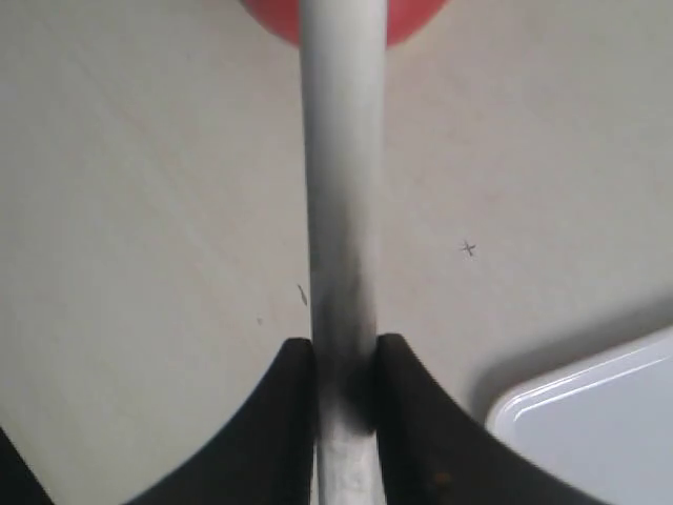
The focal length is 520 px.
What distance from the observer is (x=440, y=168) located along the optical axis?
312 millimetres

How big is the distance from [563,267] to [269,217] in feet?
0.58

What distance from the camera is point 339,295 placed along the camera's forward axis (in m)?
0.10

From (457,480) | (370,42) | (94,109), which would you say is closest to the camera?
(457,480)

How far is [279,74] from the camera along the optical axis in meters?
0.32

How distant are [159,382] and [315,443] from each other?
257 mm

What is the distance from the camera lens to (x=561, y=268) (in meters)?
0.30

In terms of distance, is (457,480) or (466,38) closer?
(457,480)

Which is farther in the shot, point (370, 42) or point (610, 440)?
point (610, 440)

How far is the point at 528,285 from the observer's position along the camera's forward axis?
0.31 metres

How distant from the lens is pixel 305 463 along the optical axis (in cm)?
9.5

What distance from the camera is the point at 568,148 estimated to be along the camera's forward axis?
30.4 cm

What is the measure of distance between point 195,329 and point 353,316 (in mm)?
256

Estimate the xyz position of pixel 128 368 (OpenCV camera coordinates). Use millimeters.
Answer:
(-134, 88, 339)

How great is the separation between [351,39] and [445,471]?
0.07m

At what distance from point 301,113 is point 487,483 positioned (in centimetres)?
28.0

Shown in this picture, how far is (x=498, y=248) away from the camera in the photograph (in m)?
0.31

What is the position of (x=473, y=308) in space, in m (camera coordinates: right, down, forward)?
(0.083, 0.046, 0.312)

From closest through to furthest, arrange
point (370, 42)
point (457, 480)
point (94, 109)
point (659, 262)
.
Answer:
point (457, 480) → point (370, 42) → point (659, 262) → point (94, 109)

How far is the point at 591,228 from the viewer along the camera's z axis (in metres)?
0.30

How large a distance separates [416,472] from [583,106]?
28.9 cm

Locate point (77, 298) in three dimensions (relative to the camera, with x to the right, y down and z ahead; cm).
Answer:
(-16.8, 4.3, 34.1)

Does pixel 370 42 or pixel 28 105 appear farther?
pixel 28 105
